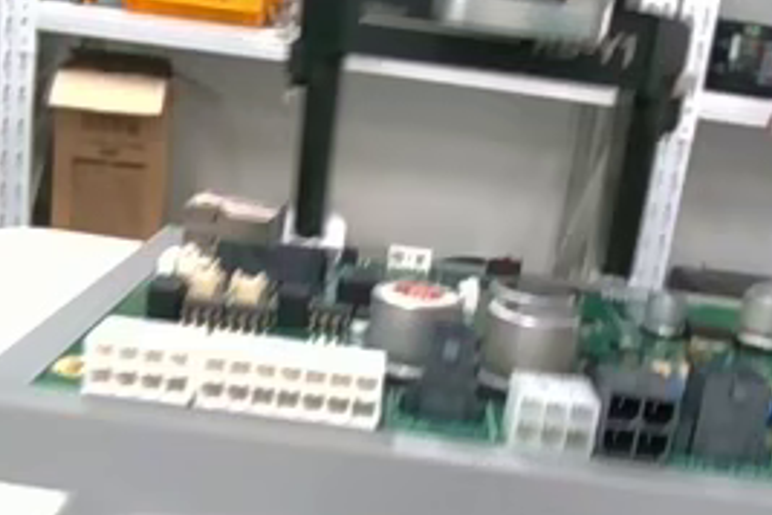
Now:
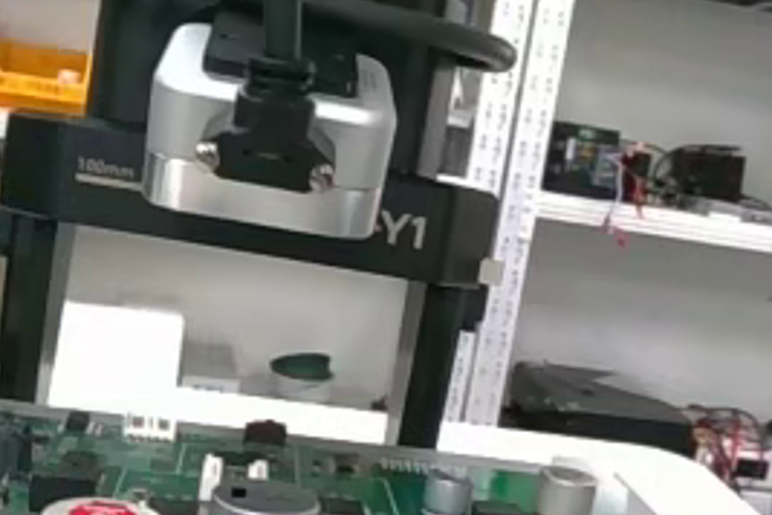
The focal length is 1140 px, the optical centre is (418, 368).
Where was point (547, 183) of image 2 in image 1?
[710, 83]
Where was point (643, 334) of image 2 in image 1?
out of view
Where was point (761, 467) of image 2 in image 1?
out of view
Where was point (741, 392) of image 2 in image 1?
out of view
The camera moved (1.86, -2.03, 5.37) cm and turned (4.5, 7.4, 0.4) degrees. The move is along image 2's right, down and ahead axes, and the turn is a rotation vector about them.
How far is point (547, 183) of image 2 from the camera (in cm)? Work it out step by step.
Same point in image 1: (710, 83)
Lens distortion: small
Without the rotation = (710, 83) rotated by (-4.5, -7.4, -0.4) degrees = (552, 181)
Parallax in x = 552 - 547 = 5 px, too small to triangulate
Estimated depth ~ 260.2 cm
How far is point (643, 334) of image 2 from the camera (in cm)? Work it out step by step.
Same point in image 1: out of view, so can't triangulate
Estimated depth ~ 297.0 cm
